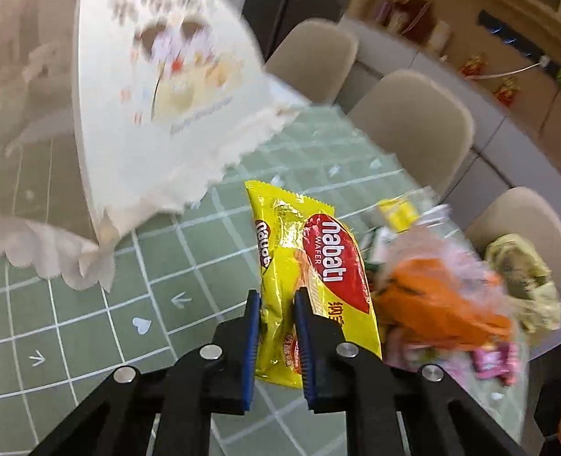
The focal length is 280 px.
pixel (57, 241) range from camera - 18 cm
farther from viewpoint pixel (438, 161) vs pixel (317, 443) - pixel (438, 161)
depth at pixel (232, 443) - 15 cm
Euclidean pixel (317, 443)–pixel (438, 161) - 87 cm
